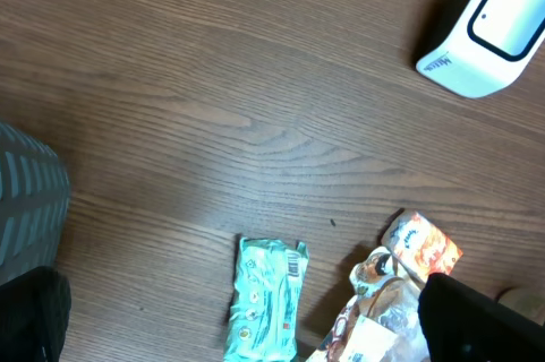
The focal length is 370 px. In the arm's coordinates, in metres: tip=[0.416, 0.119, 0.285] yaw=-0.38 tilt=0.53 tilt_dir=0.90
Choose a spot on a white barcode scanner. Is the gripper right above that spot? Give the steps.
White barcode scanner: at (507, 3)
Where the gripper would land: (192, 206)
Error right in the image: about 0.301 m
Error up in the image: about 0.203 m
Image right, in the arm's axes = (cos(yaw), sin(yaw)) = (cos(-0.38), sin(-0.38)) = (0.929, -0.371)
Image up, in the arm's axes = (-sin(yaw), cos(yaw)) = (0.371, 0.929)
Move = error right * image right + error up * image up = 0.301 * (0.929, -0.371) + 0.203 * (0.371, 0.929) = (0.355, 0.077) m
New position = tip + move = (0.416, 0.119) + (0.355, 0.077) = (0.771, 0.196) m
Length of the move = sqrt(0.355^2 + 0.077^2) = 0.363 m
Lined up (within 0.02 m)? 0.363 >= 0.02, so no
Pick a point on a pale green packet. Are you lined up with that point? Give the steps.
Pale green packet: at (270, 264)
Where the gripper would land: (192, 206)
Error right in the image: about 0.077 m
Error up in the image: about -0.056 m
Image right, in the arm's axes = (cos(yaw), sin(yaw)) = (cos(-0.38), sin(-0.38)) = (0.929, -0.371)
Image up, in the arm's axes = (-sin(yaw), cos(yaw)) = (0.371, 0.929)
Move = error right * image right + error up * image up = 0.077 * (0.929, -0.371) + (-0.056) * (0.371, 0.929) = (0.051, -0.081) m
New position = tip + move = (0.416, 0.119) + (0.051, -0.081) = (0.467, 0.038) m
Length of the move = sqrt(0.051^2 + (-0.081)^2) = 0.096 m
Lined up (within 0.02 m)? 0.096 >= 0.02, so no
